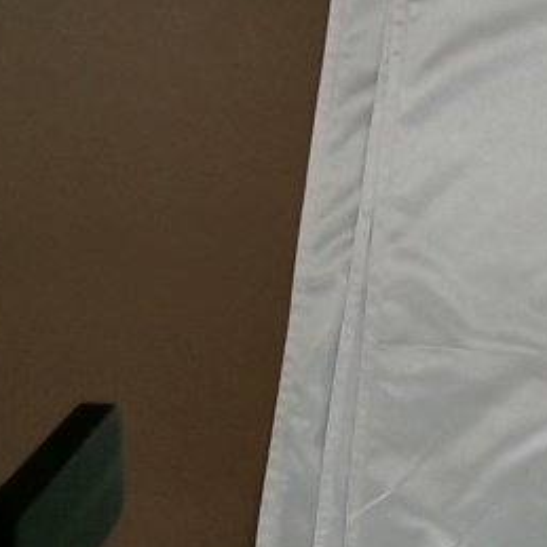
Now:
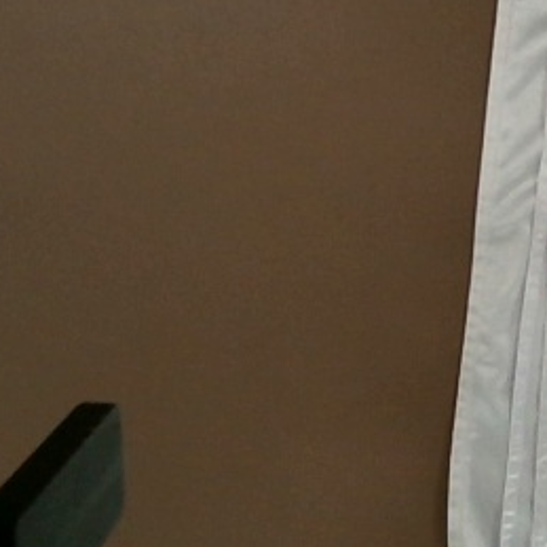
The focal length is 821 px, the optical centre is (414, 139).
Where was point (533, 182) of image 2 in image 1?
[350, 234]
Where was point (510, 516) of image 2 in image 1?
out of view
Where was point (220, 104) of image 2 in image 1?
[54, 142]
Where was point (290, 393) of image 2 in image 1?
hidden
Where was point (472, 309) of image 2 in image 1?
[286, 357]
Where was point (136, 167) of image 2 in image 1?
out of view
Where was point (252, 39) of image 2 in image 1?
[89, 81]
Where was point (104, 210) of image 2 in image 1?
out of view
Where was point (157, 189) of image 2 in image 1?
out of view
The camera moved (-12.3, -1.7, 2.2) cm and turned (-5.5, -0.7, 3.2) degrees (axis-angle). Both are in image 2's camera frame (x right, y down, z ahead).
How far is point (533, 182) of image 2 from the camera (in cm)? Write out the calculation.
Match in image 1: (350, 234)
Lens distortion: small
Corrected for the turn = (350, 234) rotated by (5.5, 0.7, -3.2) degrees = (364, 158)
Parallax in x = 364 - 533 = -169 px
Pixels from centre = 364 - 414 = -50 px
Depth = (focal length * move right - pixels from centre * move ahead) / parallax = (821 * (-12.3) - (-50) * 2.2) / (-169) = (-10098.3 - (-110)) / (-169) = -9988.3 / (-169) = 59.1 cm
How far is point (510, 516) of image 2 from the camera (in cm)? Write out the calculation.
Match in image 1: out of view, so can't triangulate
Estimated depth ~ 62.8 cm
